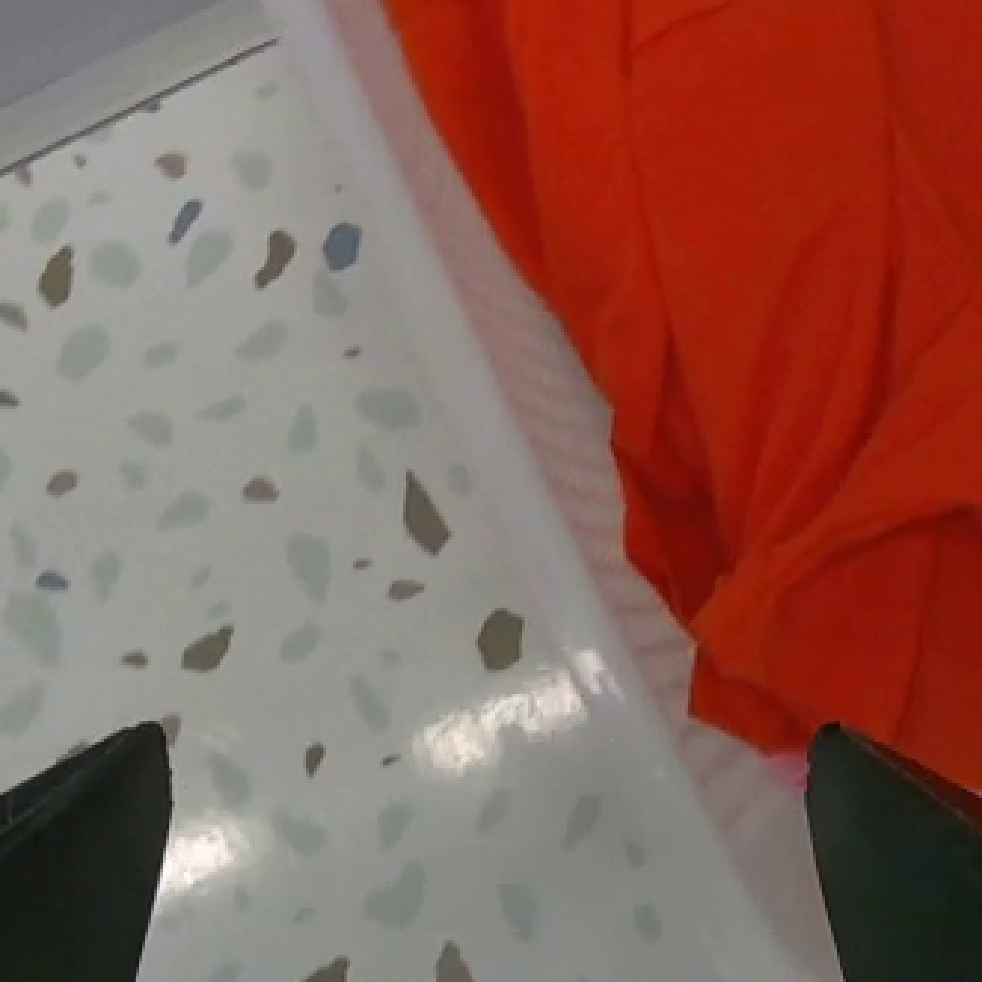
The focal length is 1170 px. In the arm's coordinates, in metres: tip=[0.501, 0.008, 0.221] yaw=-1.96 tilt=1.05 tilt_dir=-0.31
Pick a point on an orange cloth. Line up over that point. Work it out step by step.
Orange cloth: at (817, 155)
Spot straight below the gripper: (586, 789)
Gap right in the image ≈ 0.062 m
Gap up in the image ≈ 0.145 m
Image right, in the arm's axes = (cos(yaw), sin(yaw)) = (cos(-1.96), sin(-1.96)) = (-0.379, -0.925)
Image up, in the arm's axes = (-sin(yaw), cos(yaw)) = (0.925, -0.379)
Move = gap right × image right + gap up × image up = 0.062 × (-0.379, -0.925) + 0.145 × (0.925, -0.379) = (0.111, -0.112) m
Goal = tip + move = (0.501, 0.008) + (0.111, -0.112) = (0.612, -0.104) m
Length of the move = √(0.111² + (-0.112)²) = 0.158 m
Already lined up (within 0.02 m)? 0.158 ≥ 0.02, so no
